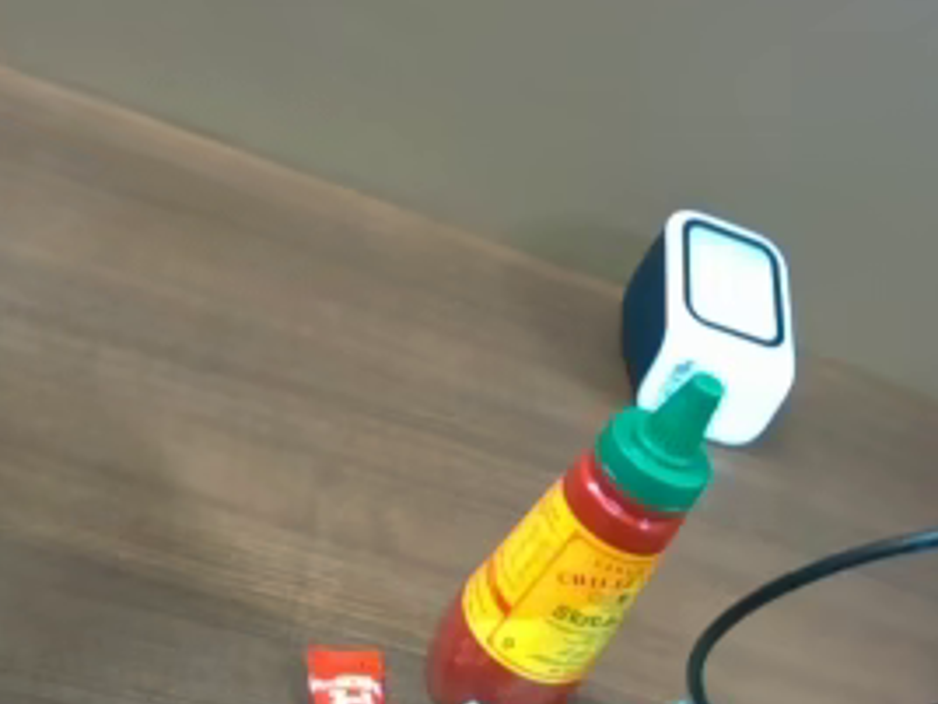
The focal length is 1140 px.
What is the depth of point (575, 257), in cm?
80.2
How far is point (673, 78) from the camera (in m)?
0.713
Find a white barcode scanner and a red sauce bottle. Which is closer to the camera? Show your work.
White barcode scanner: at (705, 302), depth ≈ 68.4 cm
Red sauce bottle: at (547, 593), depth ≈ 43.0 cm
Compare the depths: 43.0 < 68.4
Closer: red sauce bottle
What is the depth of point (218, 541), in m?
0.508
